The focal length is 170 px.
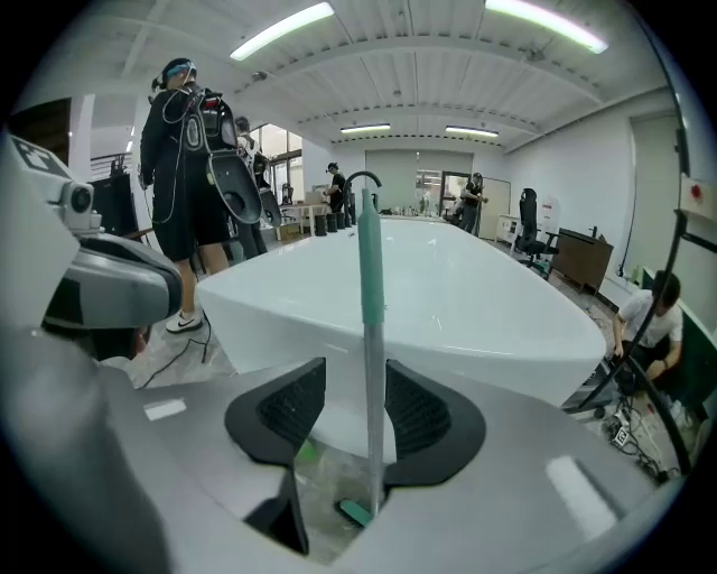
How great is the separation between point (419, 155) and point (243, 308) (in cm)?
569.7

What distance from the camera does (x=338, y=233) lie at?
2.107 feet

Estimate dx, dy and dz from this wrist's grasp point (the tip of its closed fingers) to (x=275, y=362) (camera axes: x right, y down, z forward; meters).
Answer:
(-0.092, 0.039, 0.073)

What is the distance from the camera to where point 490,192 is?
3.437 metres

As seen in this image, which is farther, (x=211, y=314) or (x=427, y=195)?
(x=427, y=195)

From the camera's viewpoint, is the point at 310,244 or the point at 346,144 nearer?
the point at 310,244

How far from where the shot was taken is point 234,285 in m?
0.193

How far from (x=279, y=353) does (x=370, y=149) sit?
18.854 ft

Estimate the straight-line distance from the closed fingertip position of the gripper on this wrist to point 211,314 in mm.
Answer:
295

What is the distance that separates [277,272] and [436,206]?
17.871 ft

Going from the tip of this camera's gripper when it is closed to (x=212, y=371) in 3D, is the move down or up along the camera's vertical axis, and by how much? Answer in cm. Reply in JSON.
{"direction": "down", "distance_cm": 33.7}

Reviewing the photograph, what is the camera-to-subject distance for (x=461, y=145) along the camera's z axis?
11.390ft

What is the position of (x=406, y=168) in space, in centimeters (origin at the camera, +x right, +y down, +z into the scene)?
(137.0, -335.9, 424.4)

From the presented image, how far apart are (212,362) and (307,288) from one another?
2.814 feet

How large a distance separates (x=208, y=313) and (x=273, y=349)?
0.200 metres

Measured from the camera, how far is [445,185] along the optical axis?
4.214 m

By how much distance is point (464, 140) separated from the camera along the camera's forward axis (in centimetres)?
338.4

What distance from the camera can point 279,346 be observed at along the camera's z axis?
16.2 centimetres

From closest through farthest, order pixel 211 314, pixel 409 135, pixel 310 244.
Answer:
1. pixel 211 314
2. pixel 310 244
3. pixel 409 135

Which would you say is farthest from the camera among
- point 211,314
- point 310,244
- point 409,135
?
point 409,135

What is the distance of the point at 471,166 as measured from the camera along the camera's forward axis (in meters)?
3.763

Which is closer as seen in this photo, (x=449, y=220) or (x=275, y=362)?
(x=275, y=362)

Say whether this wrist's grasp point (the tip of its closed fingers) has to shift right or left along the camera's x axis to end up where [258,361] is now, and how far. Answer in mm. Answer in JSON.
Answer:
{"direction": "left", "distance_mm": 128}

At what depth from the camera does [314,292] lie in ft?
0.576

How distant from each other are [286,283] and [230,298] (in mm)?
69

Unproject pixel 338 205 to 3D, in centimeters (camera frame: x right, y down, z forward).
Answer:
(-39.2, -158.5, 319.1)

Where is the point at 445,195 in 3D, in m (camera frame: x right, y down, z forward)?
(2.550, -2.635, 4.342)
